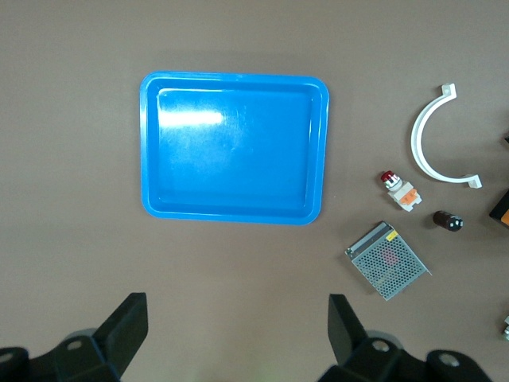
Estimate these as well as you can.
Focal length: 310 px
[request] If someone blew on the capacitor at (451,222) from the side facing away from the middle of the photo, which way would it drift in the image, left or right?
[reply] Left
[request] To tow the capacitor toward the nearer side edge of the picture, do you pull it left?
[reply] No
